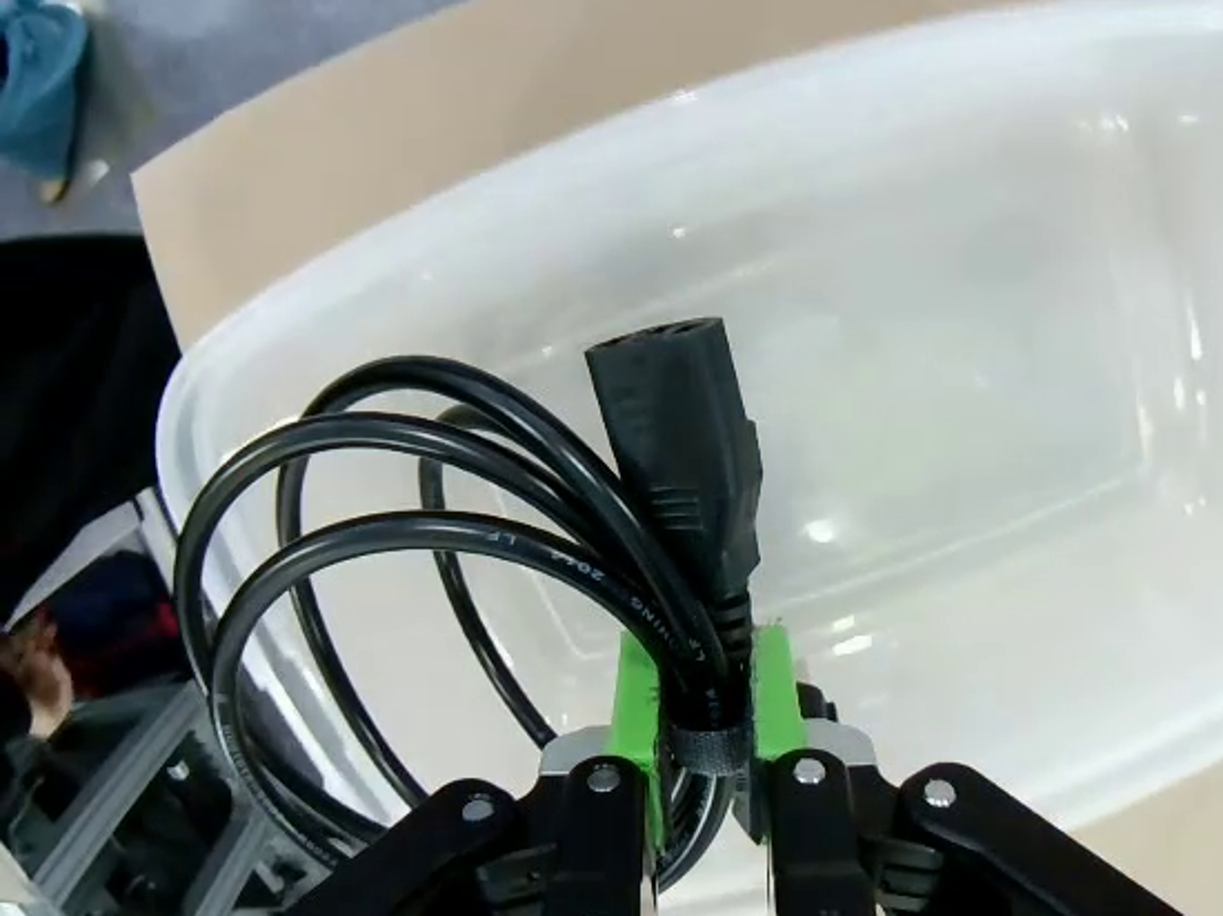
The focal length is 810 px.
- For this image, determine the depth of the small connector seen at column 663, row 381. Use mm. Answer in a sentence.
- The camera sees the small connector seen at column 663, row 381 at a depth of 128 mm.
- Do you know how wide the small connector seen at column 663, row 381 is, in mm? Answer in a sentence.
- The estimated width of the small connector seen at column 663, row 381 is 21 mm.
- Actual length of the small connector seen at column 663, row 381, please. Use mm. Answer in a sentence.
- The actual length of the small connector seen at column 663, row 381 is close to 60 mm.
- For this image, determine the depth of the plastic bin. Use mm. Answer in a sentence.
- The picture puts the plastic bin at a depth of 260 mm.
